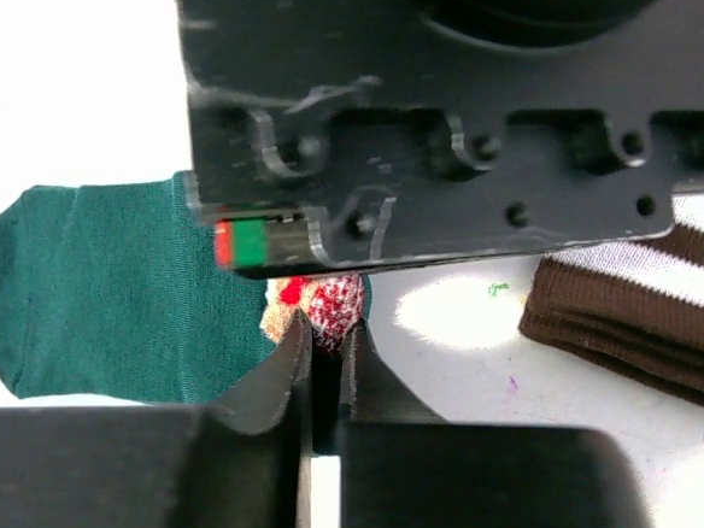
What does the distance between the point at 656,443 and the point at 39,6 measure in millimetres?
286

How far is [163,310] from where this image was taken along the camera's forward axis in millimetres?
176

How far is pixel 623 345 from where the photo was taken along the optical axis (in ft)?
0.428

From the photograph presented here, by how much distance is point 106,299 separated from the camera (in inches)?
7.21

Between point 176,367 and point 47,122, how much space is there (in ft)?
0.393

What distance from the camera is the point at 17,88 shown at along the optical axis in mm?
204

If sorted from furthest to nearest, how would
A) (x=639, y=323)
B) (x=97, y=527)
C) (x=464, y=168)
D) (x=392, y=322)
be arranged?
1. (x=392, y=322)
2. (x=639, y=323)
3. (x=464, y=168)
4. (x=97, y=527)

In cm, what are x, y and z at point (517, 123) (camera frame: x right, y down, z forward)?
(2.0, -1.7, 5.6)

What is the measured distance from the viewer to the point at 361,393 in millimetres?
84

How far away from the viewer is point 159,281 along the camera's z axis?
17.6cm

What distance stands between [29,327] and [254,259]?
0.610 feet

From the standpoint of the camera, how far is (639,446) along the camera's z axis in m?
0.138

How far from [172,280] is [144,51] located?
94 millimetres

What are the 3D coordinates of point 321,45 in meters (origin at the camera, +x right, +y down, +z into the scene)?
(-0.003, -0.021, 0.046)

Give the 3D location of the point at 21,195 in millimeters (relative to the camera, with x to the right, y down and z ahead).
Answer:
(-139, -29, 196)

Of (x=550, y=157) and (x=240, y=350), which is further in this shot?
(x=240, y=350)

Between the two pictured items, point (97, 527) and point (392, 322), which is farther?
point (392, 322)

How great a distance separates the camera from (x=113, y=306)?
182mm

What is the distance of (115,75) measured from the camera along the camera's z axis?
191 millimetres

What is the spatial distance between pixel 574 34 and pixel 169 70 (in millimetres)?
173

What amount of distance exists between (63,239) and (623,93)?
0.200 m

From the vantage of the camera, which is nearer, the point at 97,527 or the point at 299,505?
the point at 97,527

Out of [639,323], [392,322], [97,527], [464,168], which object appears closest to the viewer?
[97,527]
